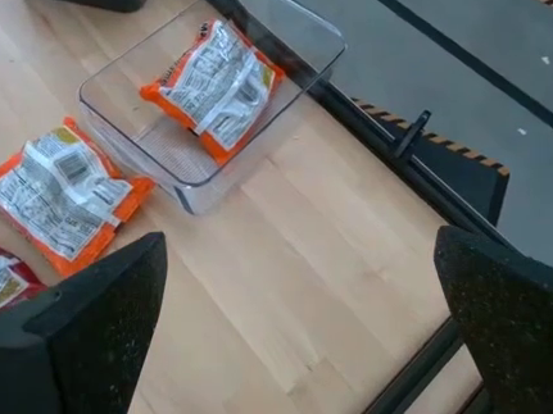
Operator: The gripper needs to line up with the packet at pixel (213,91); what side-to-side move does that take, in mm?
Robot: left by 64 mm
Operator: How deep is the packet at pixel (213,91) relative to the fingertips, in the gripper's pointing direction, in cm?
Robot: ~35 cm
